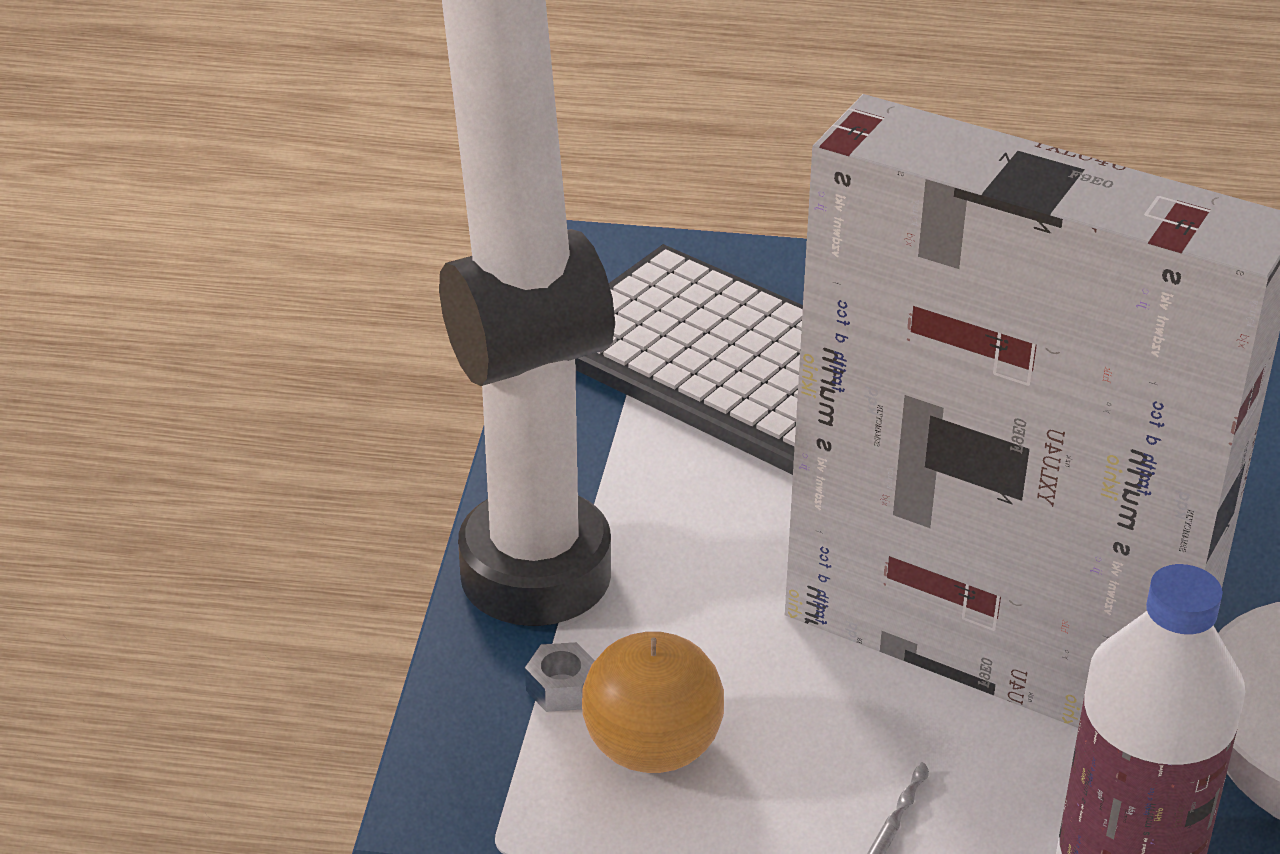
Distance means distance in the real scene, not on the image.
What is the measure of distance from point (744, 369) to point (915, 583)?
24.8 centimetres

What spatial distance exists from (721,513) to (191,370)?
126.9cm

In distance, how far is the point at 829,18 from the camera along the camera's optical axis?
3028 mm

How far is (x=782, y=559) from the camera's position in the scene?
1.228 metres

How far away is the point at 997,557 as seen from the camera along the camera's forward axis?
1.091 m

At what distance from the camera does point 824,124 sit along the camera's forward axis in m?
2.810

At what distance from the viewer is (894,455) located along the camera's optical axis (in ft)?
3.572

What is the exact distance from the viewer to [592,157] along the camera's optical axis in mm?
2747

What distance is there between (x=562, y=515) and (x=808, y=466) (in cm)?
13.5

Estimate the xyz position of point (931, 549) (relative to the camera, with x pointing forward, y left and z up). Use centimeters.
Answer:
(111.1, -14.6, -6.1)

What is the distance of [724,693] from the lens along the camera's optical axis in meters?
1.148

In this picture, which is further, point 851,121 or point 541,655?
point 541,655

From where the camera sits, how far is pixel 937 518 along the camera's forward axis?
1.097m

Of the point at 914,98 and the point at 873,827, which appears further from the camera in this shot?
the point at 914,98

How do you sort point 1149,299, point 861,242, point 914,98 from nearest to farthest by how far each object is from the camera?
point 1149,299
point 861,242
point 914,98

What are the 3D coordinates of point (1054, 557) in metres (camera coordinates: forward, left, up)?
(1.073, -0.200, -0.063)

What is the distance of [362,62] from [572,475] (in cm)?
187.4
